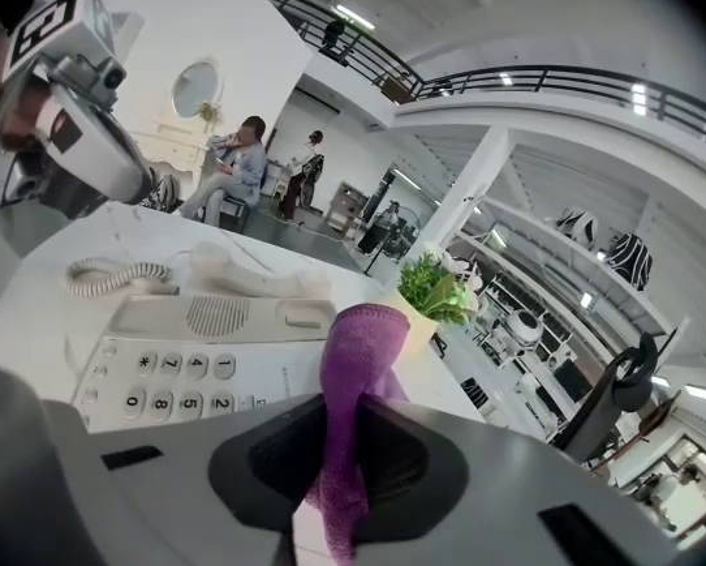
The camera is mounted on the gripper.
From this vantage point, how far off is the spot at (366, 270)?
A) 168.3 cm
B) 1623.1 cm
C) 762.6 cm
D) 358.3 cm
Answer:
D)
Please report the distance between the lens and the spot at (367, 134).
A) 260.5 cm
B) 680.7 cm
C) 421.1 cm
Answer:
C)
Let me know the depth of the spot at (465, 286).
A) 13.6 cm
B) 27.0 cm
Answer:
B)
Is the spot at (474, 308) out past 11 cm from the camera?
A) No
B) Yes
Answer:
B)
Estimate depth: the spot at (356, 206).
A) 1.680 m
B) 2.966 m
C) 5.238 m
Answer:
C)
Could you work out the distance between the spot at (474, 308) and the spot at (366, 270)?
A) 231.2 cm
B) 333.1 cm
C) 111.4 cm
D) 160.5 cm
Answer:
B)
